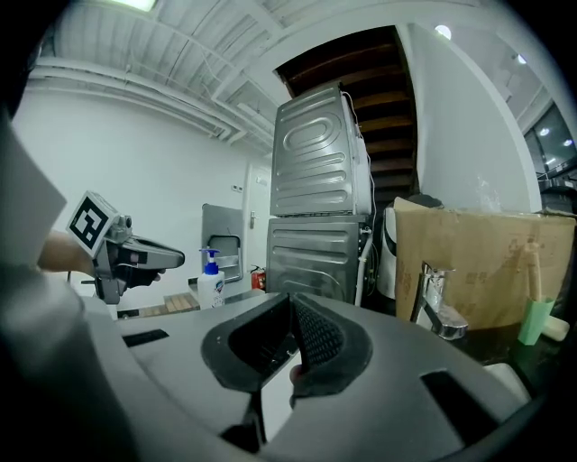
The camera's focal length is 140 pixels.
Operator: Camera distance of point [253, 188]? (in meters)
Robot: 2.433
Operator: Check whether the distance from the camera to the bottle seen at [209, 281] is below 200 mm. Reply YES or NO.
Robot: NO.
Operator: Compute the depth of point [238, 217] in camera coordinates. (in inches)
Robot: 79.4
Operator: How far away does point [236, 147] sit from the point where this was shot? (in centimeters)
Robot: 209.1
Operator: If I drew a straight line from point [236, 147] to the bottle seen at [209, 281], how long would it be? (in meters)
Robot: 2.480
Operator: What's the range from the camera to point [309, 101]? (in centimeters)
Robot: 66.3
